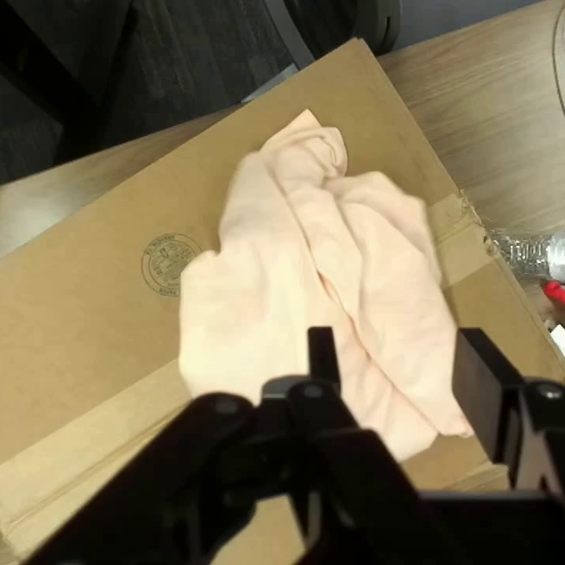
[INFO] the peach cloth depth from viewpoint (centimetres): 40.2
